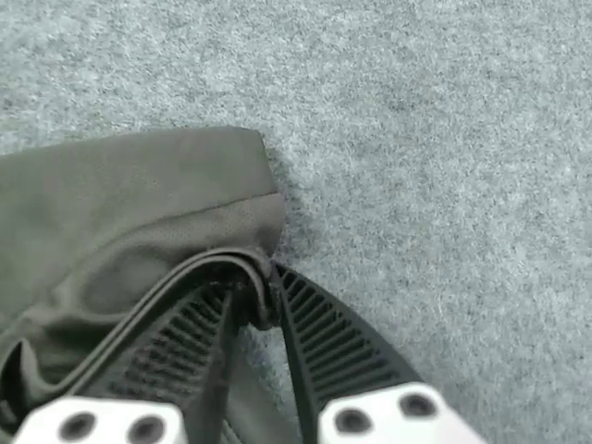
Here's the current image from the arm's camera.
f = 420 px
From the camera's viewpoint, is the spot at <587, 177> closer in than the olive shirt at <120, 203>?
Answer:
Nope
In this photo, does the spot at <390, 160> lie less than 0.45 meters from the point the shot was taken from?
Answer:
Yep
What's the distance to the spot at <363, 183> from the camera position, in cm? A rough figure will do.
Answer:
19 centimeters
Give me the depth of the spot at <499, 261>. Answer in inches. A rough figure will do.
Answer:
8 inches
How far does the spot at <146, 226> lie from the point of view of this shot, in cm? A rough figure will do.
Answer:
14 centimeters
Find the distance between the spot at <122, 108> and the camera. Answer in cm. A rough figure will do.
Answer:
17 centimeters
